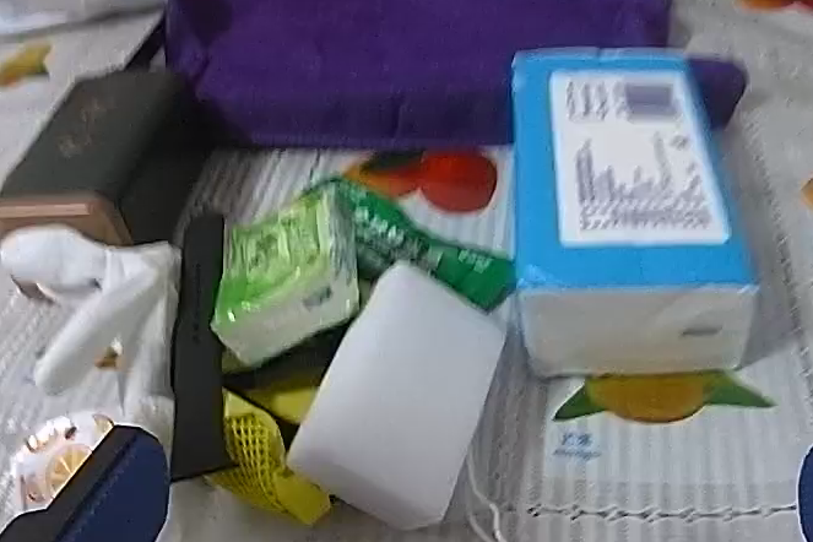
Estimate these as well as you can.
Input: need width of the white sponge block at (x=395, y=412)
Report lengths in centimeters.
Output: About 5.3 cm across.
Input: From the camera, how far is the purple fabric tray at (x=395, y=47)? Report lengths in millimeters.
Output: About 495 mm.
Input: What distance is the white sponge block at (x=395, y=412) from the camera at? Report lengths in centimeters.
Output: 24.0 cm.
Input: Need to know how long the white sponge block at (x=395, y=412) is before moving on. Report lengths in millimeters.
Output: I'd say 82 mm.
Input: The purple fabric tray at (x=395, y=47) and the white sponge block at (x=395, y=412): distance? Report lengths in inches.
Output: It's about 12.3 in.
